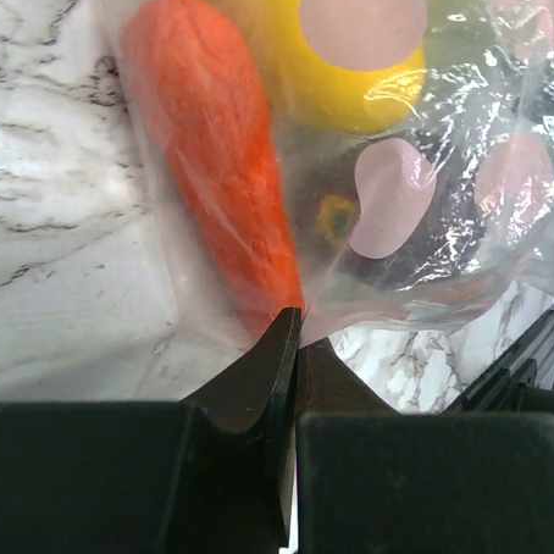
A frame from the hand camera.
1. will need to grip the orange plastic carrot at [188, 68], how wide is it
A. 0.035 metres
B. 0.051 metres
A
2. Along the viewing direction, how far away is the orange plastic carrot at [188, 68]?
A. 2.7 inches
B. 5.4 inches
B
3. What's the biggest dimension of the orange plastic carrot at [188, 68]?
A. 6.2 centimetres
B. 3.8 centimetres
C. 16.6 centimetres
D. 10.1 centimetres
D
